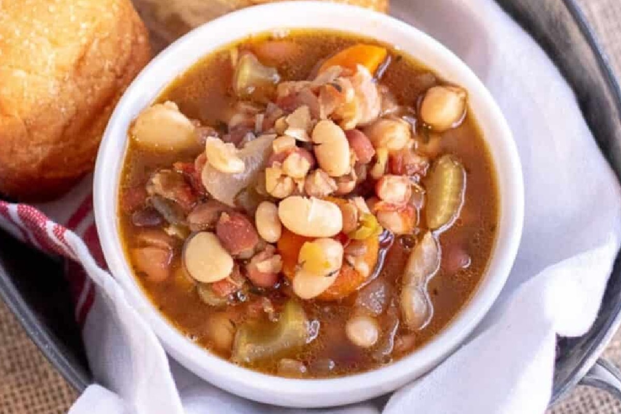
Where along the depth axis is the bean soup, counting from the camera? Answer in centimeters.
40.0 cm
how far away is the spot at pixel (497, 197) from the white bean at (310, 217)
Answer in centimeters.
6.2 cm
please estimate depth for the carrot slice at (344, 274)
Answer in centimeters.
41.1 cm
